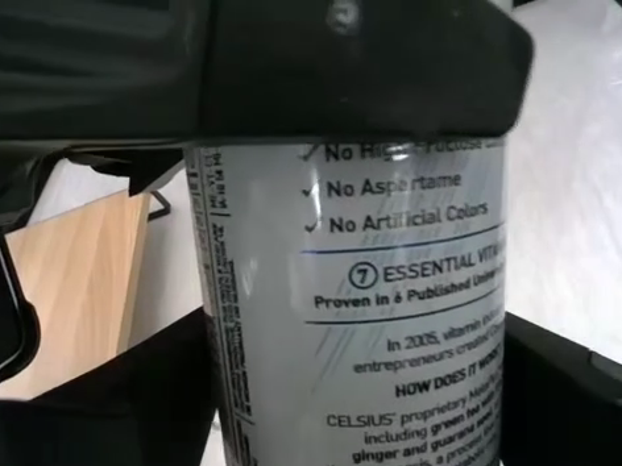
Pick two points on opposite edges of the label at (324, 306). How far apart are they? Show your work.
Actual size: about 4.9 cm
Opposite edges: (206, 306), (502, 306)
Size in pixels = 502 - 206 = 296 px
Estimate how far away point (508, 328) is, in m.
0.084
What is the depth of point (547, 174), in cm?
33.3
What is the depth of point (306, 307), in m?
0.061
